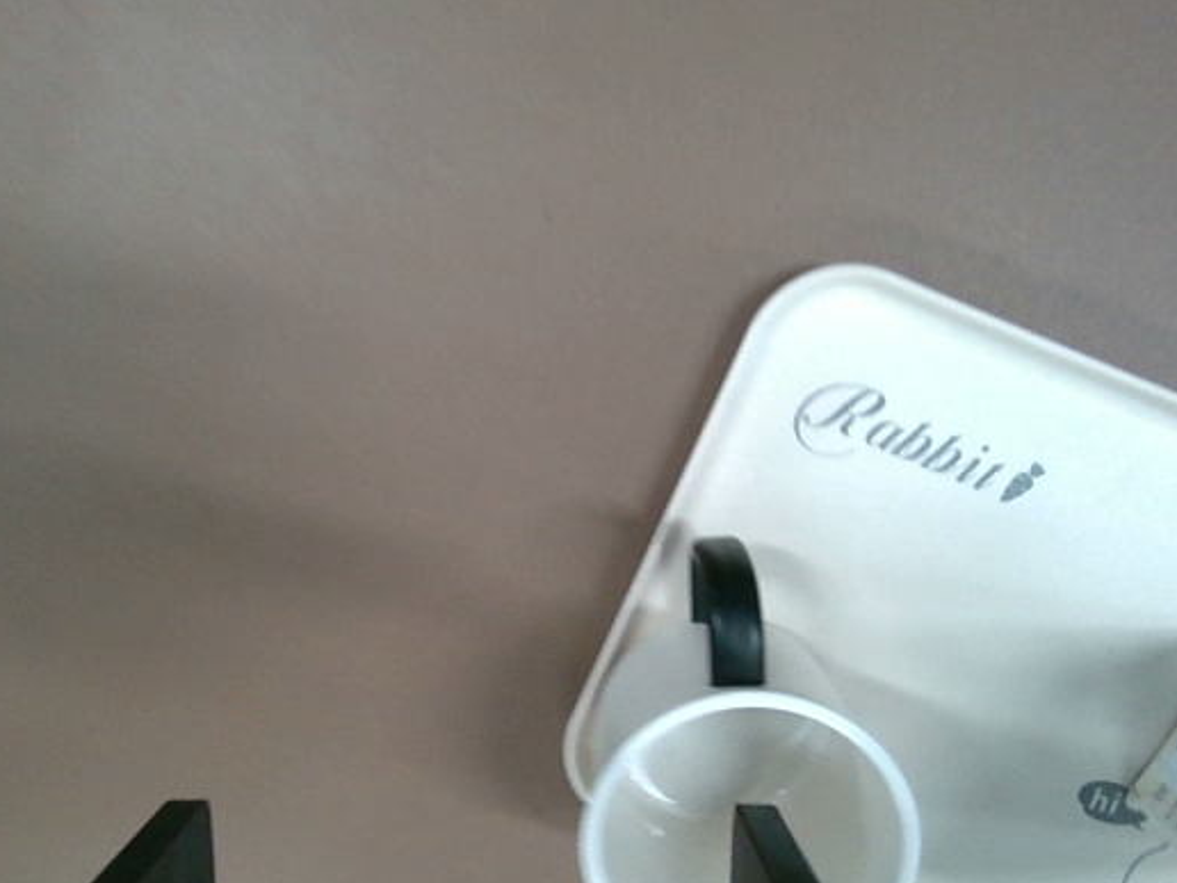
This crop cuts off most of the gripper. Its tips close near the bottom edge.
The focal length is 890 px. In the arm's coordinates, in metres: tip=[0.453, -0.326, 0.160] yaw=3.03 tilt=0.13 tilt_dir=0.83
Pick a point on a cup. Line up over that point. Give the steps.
Cup: at (680, 838)
Where the gripper would land: (535, 596)
Offset right in the picture ≈ 0.054 m
Offset up in the picture ≈ -0.090 m
Picture right, in the arm's axes = (cos(yaw), sin(yaw)) = (cos(3.03), sin(3.03)) = (-0.994, 0.111)
Picture up, in the arm's axes = (-sin(yaw), cos(yaw)) = (-0.111, -0.994)
Move = offset right × picture right + offset up × picture up = 0.054 × (-0.994, 0.111) + (-0.090) × (-0.111, -0.994) = (-0.044, 0.095) m
Target = tip + move = (0.453, -0.326) + (-0.044, 0.095) = (0.409, -0.231) m
Length of the move = √((-0.044)² + 0.095²) = 0.105 m
Lined up before the move (within 0.02 m)? 0.105 ≥ 0.02, so no
